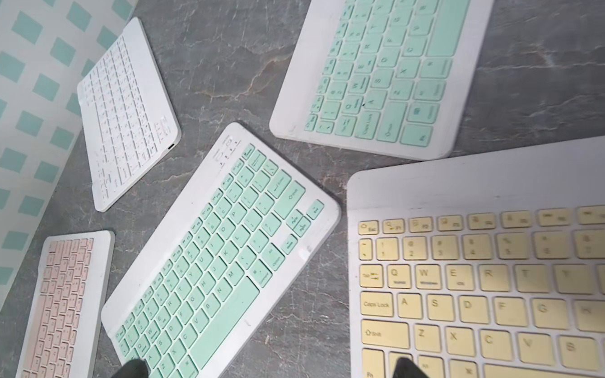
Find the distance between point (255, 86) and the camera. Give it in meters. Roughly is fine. 0.32 m.
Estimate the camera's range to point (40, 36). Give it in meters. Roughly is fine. The camera is 0.43 m from point (40, 36).
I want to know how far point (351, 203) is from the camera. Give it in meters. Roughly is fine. Its depth is about 0.24 m.
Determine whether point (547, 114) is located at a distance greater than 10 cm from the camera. yep
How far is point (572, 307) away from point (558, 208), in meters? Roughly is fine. approx 0.05 m
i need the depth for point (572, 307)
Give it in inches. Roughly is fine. Roughly 7 in.
